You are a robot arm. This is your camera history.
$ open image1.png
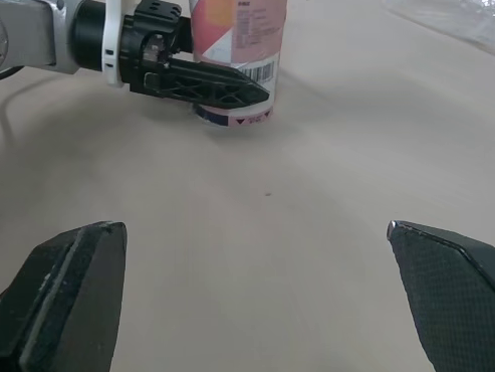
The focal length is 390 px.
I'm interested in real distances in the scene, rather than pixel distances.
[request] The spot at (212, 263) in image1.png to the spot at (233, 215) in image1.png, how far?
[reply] around 3.4 cm
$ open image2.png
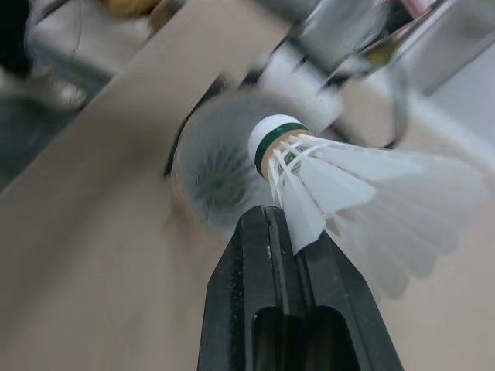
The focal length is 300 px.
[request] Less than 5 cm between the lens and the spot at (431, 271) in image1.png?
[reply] no
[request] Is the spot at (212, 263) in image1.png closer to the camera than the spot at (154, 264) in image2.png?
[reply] yes
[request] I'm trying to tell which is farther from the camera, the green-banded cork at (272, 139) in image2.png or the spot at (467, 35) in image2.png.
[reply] the spot at (467, 35) in image2.png
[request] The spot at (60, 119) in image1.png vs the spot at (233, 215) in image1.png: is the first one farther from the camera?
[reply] yes
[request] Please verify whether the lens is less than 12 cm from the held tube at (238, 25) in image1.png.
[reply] no
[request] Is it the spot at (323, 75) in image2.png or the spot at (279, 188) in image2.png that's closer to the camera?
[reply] the spot at (279, 188) in image2.png
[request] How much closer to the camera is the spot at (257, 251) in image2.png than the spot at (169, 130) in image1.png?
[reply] 20.4 cm
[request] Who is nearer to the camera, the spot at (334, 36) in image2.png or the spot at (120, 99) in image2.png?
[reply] the spot at (334, 36) in image2.png
